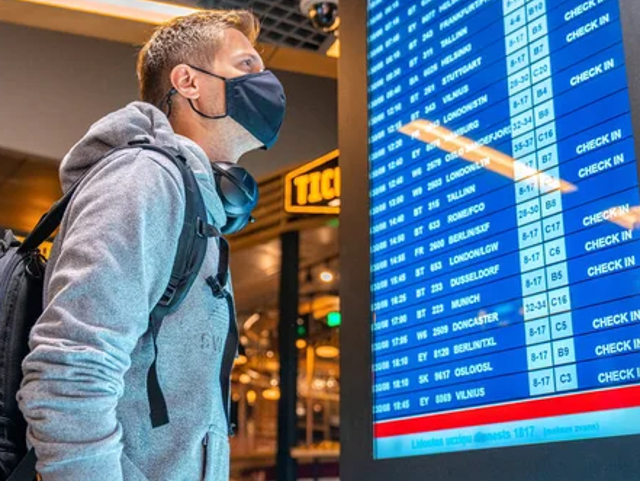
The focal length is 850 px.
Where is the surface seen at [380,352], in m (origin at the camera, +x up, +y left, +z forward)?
(-0.27, -0.15, 2.07)

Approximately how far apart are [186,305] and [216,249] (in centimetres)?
16

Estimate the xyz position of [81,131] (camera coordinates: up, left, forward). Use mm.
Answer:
(706, 1544, 5420)

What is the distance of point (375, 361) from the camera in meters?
2.08

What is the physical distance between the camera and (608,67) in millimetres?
1599

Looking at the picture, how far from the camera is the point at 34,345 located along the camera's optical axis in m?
1.18

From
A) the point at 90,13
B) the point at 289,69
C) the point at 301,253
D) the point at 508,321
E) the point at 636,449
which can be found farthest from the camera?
the point at 301,253

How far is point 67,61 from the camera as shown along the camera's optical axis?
543 centimetres

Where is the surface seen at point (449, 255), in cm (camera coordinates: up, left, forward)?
(-3, -29, 190)

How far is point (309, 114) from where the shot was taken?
5976 mm

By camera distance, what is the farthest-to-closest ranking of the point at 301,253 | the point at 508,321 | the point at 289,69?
the point at 301,253 → the point at 289,69 → the point at 508,321

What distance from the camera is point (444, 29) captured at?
2.06 metres

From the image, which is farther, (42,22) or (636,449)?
(42,22)

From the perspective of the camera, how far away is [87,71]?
5.50 metres

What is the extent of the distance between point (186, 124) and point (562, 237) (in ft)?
2.63

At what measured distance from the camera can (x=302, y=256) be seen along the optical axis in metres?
6.99

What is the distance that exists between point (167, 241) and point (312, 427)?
24.8 feet

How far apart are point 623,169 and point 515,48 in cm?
44

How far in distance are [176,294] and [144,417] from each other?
0.20 metres

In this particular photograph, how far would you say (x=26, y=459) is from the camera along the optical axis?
120 centimetres

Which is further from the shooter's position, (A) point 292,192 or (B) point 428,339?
(A) point 292,192

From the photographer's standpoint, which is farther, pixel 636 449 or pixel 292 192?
pixel 292 192

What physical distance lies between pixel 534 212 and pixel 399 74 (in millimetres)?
654
